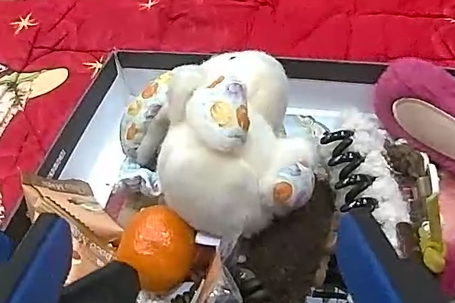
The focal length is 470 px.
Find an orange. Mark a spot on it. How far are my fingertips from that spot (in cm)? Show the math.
Where the fingertips would meet: pixel (209, 222), depth ≈ 12.9 cm
Orange: pixel (156, 242), depth ≈ 18.8 cm
Ahead = object depth - fingertip depth = 18.8 - 12.9 = 5.9 cm
Right of the fingertips ≈ -2.1 cm
Down from the fingertips ≈ 2.5 cm
Straight-line distance = sqrt(ahead^2 + right^2 + down^2) = sqrt(5.9^2 + (-2.1)^2 + 2.5^2) = 6.7 cm
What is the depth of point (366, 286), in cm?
9.4
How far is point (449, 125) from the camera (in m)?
0.222
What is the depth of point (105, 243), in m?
0.217
